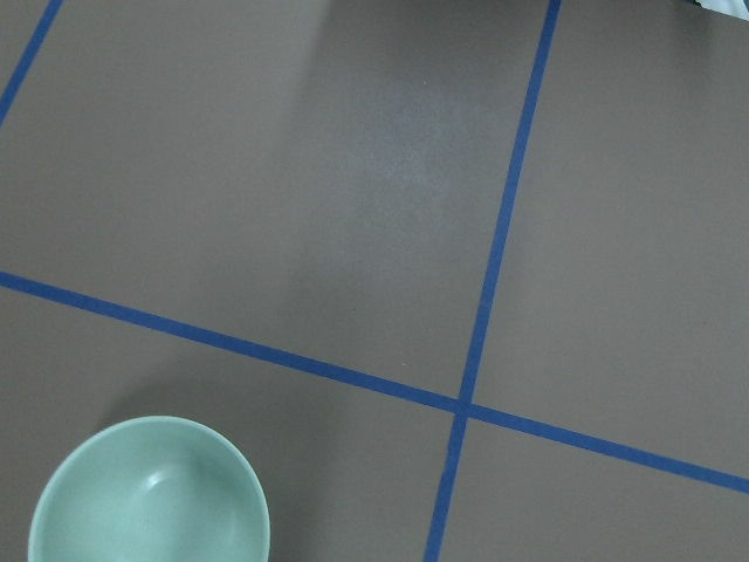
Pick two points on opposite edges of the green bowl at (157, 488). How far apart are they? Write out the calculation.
Physical size ~ 12.5 cm
Edges: (45, 489), (261, 489)
Size in the image = 261 - 45 = 216 px
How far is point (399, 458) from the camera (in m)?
0.382
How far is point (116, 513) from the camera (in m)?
0.353
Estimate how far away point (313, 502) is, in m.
0.372
